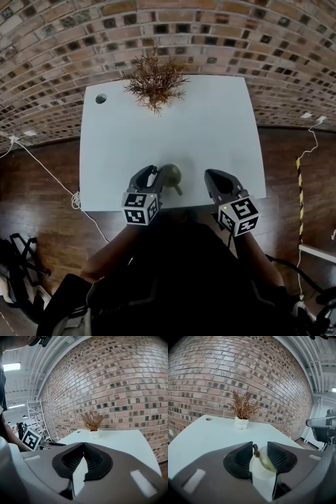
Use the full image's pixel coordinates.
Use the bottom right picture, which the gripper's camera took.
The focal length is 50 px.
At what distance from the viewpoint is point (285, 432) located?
3.278ft

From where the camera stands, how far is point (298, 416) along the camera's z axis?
101.8 cm

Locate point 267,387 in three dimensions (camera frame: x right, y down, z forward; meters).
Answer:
(0.179, -0.389, 0.499)

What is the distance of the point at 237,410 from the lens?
30.7 cm

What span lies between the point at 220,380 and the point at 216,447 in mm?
512

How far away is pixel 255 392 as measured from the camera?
0.486 metres

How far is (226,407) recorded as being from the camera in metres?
0.451

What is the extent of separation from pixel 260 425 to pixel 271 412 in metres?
0.266

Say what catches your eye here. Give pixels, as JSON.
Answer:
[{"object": "cup", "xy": [263, 472]}]

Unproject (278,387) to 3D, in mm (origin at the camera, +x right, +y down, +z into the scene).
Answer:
(340, -446, 534)

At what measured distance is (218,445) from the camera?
0.193 metres

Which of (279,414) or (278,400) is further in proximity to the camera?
(279,414)

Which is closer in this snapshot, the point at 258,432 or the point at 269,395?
the point at 258,432

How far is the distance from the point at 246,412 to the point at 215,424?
9.60 inches

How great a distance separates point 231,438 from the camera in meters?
0.259

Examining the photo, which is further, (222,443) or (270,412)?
(270,412)

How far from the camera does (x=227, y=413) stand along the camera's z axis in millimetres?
474

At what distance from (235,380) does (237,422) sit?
1.282 ft
